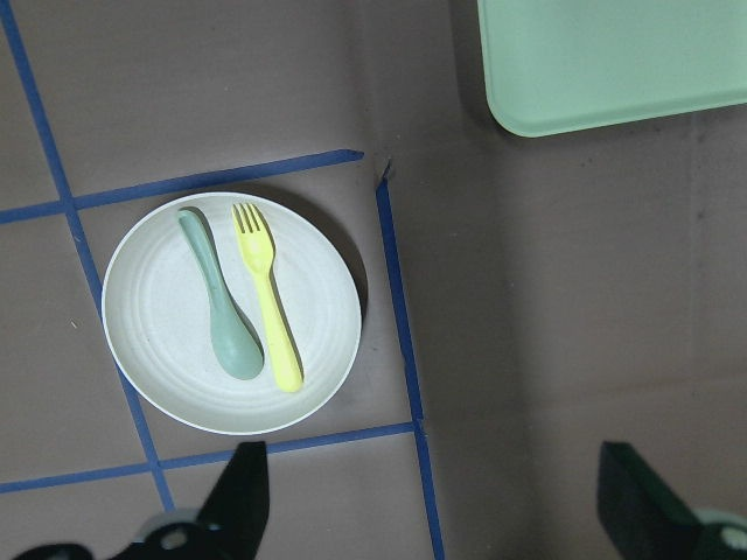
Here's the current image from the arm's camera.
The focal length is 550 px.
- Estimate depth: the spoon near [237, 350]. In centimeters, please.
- 44.6 centimeters.
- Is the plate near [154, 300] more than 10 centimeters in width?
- Yep.
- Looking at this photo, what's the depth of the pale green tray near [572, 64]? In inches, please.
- 15.4 inches.
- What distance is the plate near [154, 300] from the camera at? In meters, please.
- 0.439 meters.
